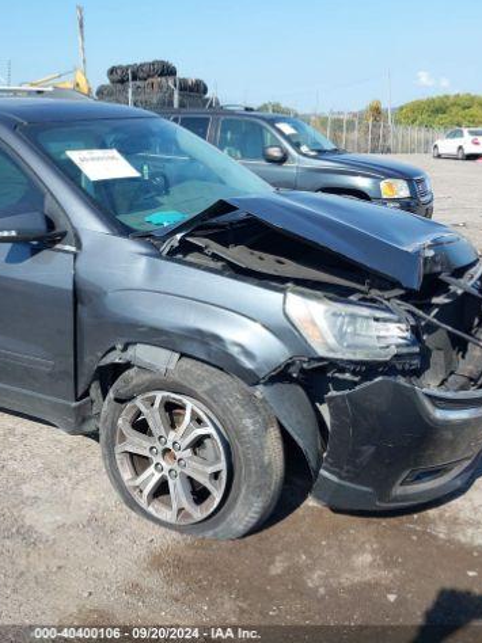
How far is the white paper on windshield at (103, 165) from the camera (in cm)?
372.1
